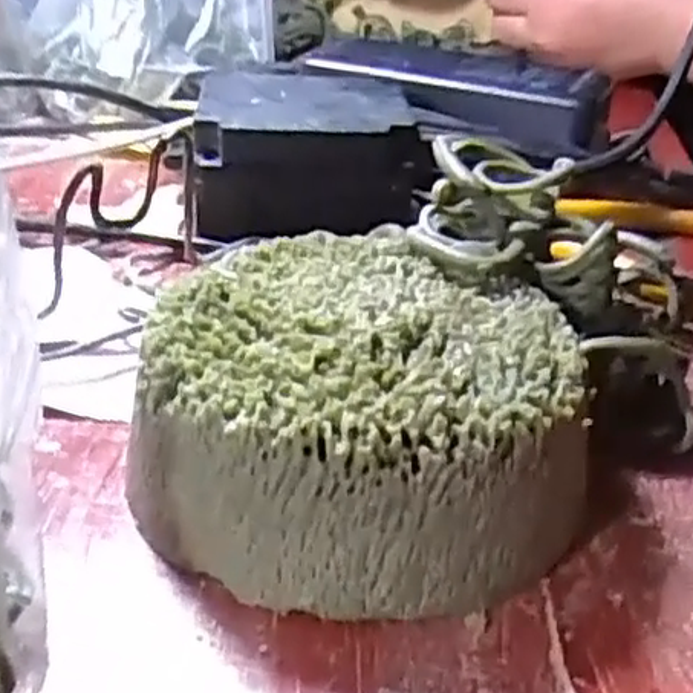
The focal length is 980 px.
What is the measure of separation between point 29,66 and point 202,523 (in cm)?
35.1

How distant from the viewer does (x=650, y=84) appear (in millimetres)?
588

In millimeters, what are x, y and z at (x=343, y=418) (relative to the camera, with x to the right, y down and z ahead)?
(-1, 14, 192)

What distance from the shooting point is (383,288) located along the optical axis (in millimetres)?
240

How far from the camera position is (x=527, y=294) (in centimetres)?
24.9

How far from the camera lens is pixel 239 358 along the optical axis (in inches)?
8.30

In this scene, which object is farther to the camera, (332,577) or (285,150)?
(285,150)

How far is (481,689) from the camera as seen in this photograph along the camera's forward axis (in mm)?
191

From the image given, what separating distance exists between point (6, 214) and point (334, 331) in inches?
2.89

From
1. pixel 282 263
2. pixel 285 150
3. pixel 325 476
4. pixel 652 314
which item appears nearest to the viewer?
pixel 325 476

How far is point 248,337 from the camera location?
0.721ft

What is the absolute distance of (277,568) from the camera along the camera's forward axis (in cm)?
20.1

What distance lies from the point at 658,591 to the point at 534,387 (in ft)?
0.175

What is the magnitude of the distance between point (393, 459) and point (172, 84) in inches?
12.89

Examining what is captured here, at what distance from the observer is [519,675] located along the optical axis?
0.194 m

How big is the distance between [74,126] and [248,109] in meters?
0.148

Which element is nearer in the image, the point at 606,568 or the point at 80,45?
the point at 606,568

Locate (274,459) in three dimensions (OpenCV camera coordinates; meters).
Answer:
(-0.014, 0.022, 0.193)

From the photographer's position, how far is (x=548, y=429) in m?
0.205

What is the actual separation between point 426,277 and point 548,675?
0.326ft

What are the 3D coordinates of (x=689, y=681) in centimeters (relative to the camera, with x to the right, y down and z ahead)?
(6.7, 6.6, 19.5)

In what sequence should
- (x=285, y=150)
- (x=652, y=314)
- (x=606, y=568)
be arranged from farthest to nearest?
1. (x=285, y=150)
2. (x=652, y=314)
3. (x=606, y=568)

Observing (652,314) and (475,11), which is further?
(475,11)
